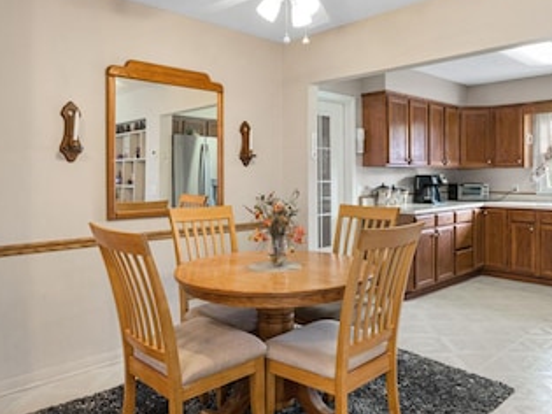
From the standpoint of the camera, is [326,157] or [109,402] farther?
[326,157]

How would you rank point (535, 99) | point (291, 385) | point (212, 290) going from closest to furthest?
point (212, 290), point (291, 385), point (535, 99)

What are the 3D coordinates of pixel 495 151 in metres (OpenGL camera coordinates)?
(2.93, 0.75, -5.90)

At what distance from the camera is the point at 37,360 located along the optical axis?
293 centimetres

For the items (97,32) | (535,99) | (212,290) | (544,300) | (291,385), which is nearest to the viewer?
(212,290)

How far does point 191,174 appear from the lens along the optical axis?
3.65 m

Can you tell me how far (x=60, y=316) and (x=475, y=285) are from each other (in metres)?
4.43

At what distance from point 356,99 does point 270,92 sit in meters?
1.34

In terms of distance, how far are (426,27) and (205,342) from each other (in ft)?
8.50

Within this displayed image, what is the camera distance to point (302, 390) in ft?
7.64

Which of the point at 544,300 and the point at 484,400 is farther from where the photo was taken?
the point at 544,300

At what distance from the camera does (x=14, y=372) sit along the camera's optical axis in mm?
2842

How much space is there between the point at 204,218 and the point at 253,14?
1663mm

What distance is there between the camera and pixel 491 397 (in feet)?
8.70

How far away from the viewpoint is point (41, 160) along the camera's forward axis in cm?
290

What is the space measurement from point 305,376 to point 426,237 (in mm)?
3148

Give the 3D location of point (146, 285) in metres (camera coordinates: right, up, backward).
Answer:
(-0.52, -0.31, -1.86)

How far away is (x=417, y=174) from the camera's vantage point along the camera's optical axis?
19.1 feet

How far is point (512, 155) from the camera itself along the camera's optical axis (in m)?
5.72

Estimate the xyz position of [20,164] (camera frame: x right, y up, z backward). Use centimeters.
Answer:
(-159, 28, -282)

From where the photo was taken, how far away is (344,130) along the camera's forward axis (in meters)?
5.14

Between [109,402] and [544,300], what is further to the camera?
[544,300]

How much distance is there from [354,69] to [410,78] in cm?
189
